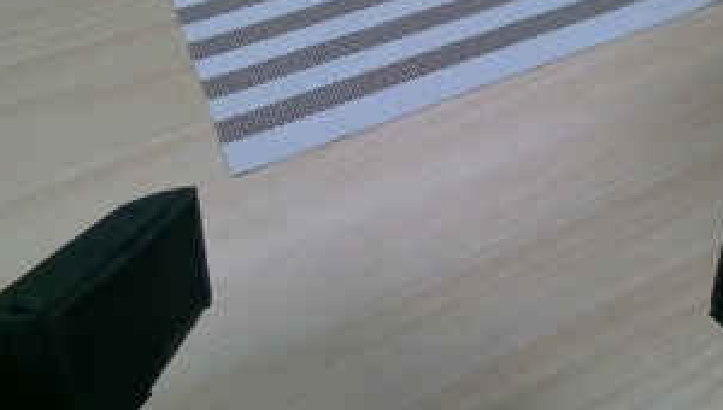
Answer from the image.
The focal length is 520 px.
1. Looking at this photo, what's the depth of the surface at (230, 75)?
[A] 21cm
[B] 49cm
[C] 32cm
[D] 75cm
A
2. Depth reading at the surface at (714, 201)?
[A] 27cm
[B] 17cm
B
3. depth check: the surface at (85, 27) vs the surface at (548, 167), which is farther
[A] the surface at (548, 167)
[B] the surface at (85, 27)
B
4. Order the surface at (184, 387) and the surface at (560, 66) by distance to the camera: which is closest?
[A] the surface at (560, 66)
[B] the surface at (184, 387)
B
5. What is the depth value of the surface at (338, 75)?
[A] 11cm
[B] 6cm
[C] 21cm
C
